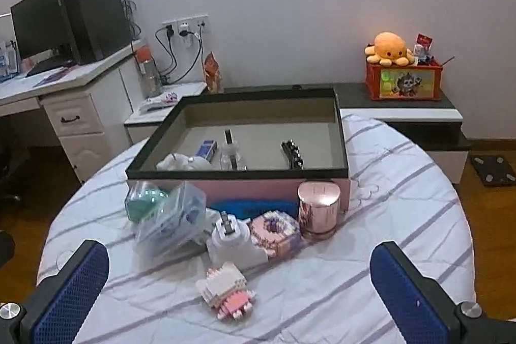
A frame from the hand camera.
(1) Shifting the white bottle located at (231, 239) which way, right or left in the camera view, would widen the horizontal gap between it and the orange plush located at (389, 49)?
A) right
B) left
Solution: B
(2) If something is placed just right of the white bottle located at (231, 239) in the picture, is it on the side of the white bottle located at (231, 239) that faces the orange plush located at (389, 49)?
A) no
B) yes
Solution: B
(3) Which of the orange plush located at (389, 49) or the pink block donut located at (274, 232) could a straight wire from the camera reach only using the longer length?
A) the pink block donut
B) the orange plush
Solution: B
(4) If pixel rows were numbered from the bottom of the photo upward, which of the rose-gold cup located at (320, 209) or the orange plush located at (389, 49) would sit on a lower-numbered row?
A) the orange plush
B) the rose-gold cup
Solution: B
